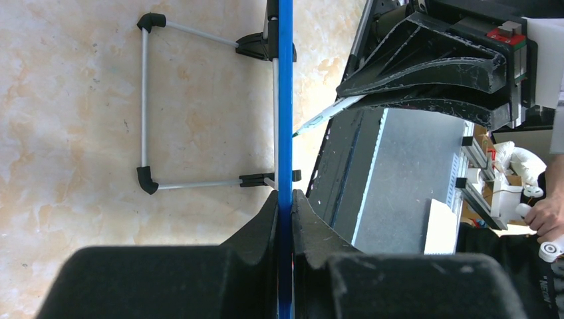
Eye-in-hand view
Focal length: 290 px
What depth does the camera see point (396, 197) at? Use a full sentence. In this image, the depth of point (396, 197) is roughly 0.545 m.
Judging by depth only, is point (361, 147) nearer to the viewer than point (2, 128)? nope
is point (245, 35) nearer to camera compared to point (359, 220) yep
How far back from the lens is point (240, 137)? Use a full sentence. In this image, the depth of point (240, 137) is roughly 0.320 m.
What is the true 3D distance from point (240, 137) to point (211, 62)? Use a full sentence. The Euclidean distance from point (240, 137) to point (211, 62) measures 0.084 m.
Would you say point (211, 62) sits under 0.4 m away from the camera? yep
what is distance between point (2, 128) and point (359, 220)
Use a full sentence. Point (2, 128) and point (359, 220) are 0.430 m apart.
